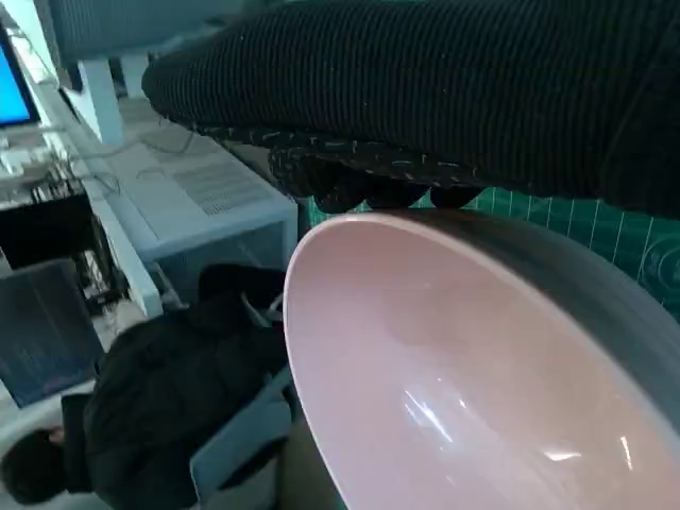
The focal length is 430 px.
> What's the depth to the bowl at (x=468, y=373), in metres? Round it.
0.15
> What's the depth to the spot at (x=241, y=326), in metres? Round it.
1.10
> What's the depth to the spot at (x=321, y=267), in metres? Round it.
0.12
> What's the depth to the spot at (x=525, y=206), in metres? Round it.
0.33
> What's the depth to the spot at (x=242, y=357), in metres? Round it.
0.99
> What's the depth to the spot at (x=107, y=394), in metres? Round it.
0.91
